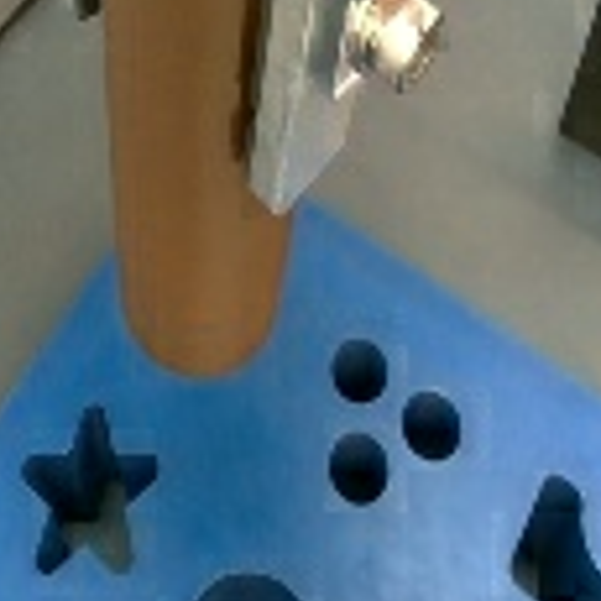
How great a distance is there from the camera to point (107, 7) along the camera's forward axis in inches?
5.29

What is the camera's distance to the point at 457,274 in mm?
364

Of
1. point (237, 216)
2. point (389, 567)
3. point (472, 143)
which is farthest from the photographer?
point (472, 143)

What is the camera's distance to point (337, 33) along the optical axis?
0.390 feet

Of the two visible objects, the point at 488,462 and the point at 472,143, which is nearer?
the point at 488,462

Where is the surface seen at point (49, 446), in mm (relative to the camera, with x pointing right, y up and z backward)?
(-85, -38, -271)

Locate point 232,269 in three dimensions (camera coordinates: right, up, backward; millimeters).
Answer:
(-14, 5, -169)

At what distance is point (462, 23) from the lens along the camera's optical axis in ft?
1.385

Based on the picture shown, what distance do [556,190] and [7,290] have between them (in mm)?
245

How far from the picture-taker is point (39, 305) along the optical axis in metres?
0.350

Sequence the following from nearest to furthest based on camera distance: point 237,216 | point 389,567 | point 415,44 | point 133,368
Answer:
point 415,44 → point 237,216 → point 389,567 → point 133,368

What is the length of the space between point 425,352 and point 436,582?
0.059 metres

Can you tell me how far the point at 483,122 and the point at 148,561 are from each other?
0.747 ft

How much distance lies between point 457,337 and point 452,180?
104 mm

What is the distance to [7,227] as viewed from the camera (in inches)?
14.42

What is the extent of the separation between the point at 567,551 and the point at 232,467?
0.107 m

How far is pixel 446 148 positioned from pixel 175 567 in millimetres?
205

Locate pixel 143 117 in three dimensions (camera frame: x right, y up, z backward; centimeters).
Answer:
(-2.7, 2.4, -14.1)

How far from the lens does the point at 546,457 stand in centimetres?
27.8

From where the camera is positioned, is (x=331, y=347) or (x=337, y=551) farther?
(x=331, y=347)

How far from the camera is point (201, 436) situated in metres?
0.275

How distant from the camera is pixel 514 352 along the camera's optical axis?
292 mm
